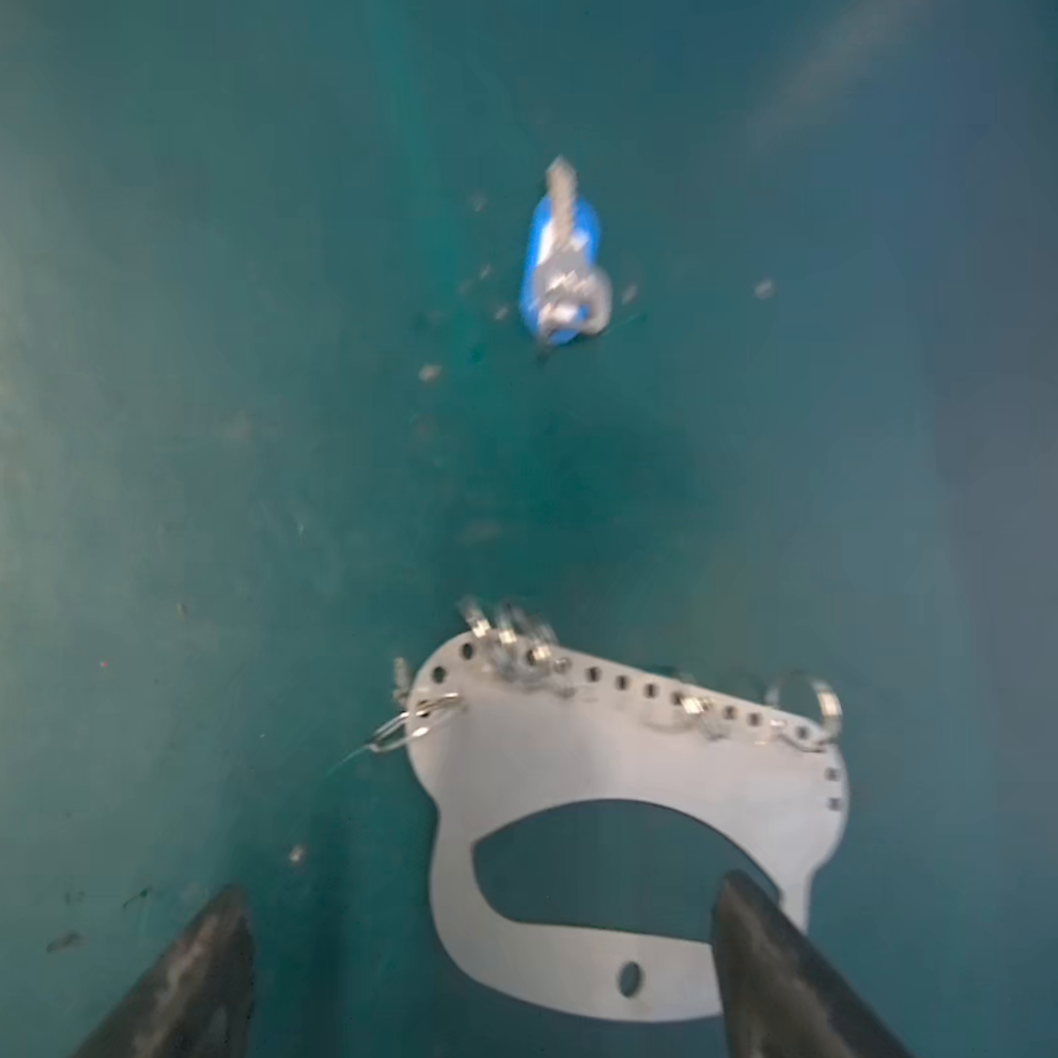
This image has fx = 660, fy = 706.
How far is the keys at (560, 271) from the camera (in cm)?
20.5
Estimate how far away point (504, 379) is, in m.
0.192
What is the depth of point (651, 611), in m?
0.198
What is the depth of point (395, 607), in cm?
16.8
